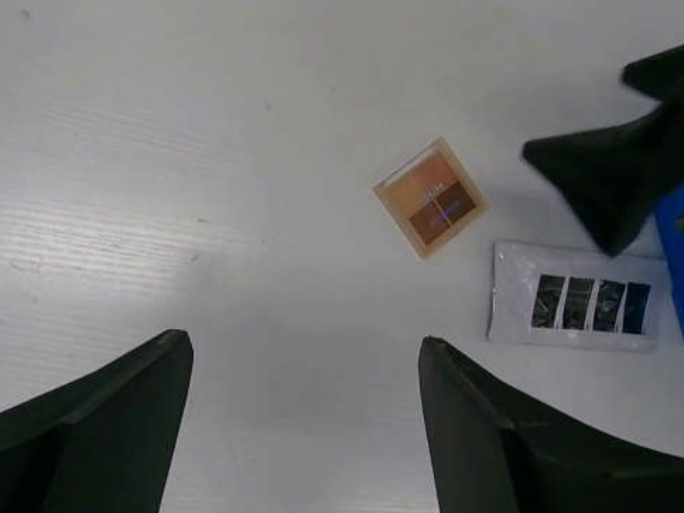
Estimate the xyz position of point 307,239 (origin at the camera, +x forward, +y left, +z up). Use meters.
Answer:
(0.411, 0.026, 0.012)

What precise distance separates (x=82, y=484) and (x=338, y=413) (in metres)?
0.340

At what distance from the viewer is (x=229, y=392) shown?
1.287 ft

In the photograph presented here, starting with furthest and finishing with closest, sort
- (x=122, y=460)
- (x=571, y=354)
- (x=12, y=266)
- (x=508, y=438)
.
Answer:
(x=571, y=354) → (x=12, y=266) → (x=122, y=460) → (x=508, y=438)

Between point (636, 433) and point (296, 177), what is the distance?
36.5 cm

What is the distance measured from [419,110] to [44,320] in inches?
12.23

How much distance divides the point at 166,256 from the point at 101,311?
0.058 metres

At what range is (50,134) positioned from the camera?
0.369 m

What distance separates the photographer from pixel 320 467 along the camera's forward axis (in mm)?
407

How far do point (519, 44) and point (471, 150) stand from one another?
0.099 meters

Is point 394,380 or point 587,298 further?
point 587,298

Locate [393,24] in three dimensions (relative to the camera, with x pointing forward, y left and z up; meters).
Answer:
(0.434, -0.039, 0.177)

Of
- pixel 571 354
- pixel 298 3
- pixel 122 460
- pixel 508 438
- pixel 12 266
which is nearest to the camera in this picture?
pixel 508 438

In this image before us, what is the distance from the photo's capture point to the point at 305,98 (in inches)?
16.32

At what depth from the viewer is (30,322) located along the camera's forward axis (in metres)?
0.361

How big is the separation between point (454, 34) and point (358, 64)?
0.084 metres

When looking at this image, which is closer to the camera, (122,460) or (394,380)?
(122,460)

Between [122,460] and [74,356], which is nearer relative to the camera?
[122,460]

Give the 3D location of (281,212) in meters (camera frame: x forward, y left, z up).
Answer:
(0.407, 0.044, 0.032)

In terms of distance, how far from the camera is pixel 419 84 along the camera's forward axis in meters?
0.438

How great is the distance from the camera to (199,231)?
391 mm

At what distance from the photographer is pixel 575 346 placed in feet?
1.530

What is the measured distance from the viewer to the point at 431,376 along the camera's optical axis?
13.0cm
